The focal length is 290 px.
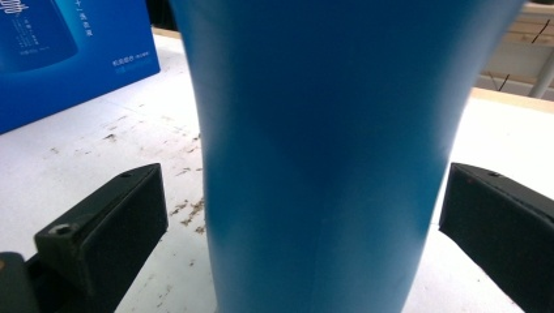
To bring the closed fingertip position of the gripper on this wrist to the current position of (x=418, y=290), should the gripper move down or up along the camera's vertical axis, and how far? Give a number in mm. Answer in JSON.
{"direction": "down", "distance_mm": 59}

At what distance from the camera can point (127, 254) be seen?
70mm

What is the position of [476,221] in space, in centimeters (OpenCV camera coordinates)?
(5.6, 1.8, 7.9)

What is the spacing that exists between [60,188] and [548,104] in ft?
1.444

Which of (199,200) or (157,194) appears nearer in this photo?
(157,194)

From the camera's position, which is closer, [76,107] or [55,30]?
[55,30]

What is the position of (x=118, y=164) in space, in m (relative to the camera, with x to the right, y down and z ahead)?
(-0.119, 0.007, 0.213)

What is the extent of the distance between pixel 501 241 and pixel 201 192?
6.31 inches

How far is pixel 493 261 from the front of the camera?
7.4cm

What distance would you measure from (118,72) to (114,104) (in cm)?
4.8

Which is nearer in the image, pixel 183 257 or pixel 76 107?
pixel 183 257

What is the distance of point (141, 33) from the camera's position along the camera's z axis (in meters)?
0.324

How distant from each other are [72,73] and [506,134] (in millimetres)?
407

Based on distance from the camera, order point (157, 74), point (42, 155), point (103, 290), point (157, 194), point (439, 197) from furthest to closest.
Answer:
1. point (157, 74)
2. point (42, 155)
3. point (439, 197)
4. point (157, 194)
5. point (103, 290)

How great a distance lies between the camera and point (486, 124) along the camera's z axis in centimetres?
25.9

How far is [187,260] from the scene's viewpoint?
0.493ft

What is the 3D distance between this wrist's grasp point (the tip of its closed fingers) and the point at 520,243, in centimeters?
6.8

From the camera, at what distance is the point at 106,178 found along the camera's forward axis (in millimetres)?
202

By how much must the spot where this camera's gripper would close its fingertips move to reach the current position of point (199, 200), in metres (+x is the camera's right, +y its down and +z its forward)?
(-0.059, 0.022, 0.073)

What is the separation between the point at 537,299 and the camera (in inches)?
2.47

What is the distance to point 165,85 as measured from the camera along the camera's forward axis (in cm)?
33.2

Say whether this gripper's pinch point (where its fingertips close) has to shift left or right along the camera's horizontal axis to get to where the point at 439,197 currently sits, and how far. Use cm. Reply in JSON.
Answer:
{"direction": "right", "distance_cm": 9.7}

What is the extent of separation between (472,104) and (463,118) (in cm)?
3.5

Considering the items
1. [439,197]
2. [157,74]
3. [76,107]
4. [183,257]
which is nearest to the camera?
[183,257]

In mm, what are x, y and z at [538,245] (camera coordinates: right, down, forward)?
(58, 20, 62)

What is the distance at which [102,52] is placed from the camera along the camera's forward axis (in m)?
0.295

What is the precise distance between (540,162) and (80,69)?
413mm
